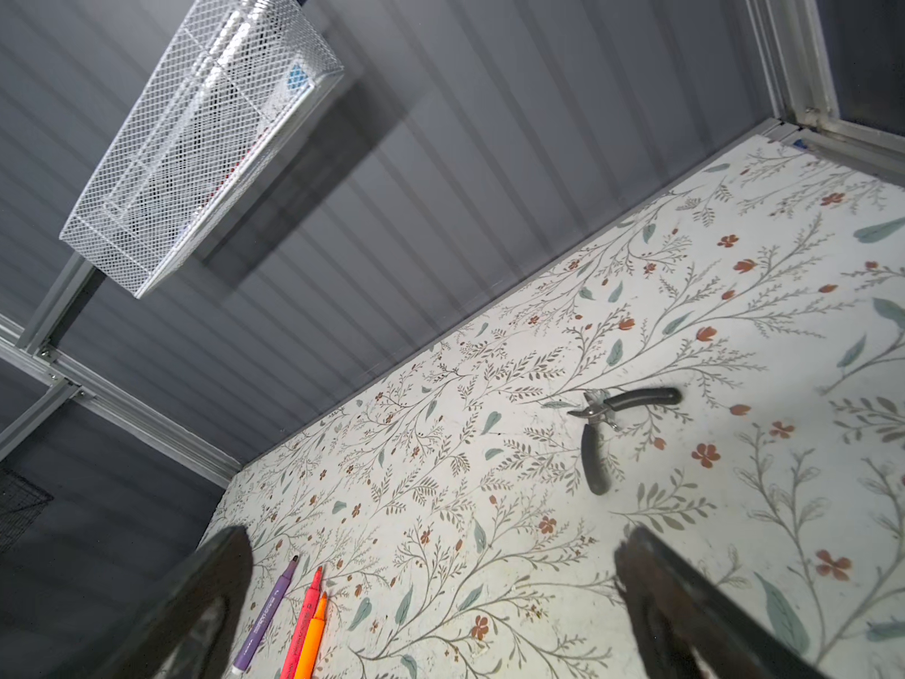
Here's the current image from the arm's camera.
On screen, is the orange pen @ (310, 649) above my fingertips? No
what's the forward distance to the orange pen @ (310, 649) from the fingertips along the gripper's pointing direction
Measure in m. 0.150 m
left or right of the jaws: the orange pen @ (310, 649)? Left
